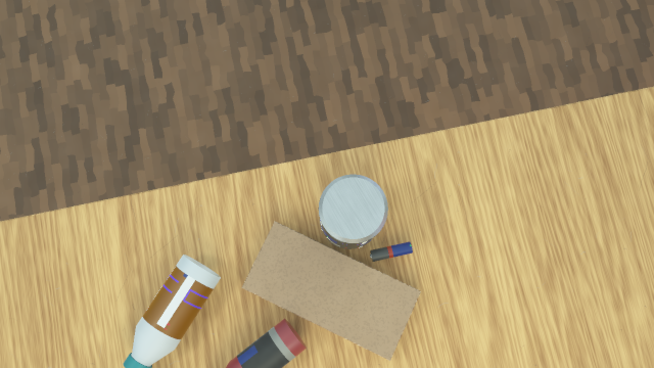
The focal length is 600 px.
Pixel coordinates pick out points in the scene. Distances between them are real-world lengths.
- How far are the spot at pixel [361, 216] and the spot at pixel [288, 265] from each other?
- about 13 cm
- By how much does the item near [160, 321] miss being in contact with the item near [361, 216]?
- about 13 cm
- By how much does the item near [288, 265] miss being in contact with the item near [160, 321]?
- about 3 cm
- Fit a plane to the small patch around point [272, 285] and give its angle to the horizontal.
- about 0 deg
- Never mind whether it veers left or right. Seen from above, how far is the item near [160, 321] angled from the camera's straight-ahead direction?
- about 32 deg
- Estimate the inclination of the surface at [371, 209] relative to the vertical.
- about 90 deg
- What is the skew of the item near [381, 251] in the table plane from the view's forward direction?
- about 78 deg
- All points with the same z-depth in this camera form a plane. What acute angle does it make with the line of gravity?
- about 80 deg
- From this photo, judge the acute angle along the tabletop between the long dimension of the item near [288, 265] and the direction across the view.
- about 26 deg
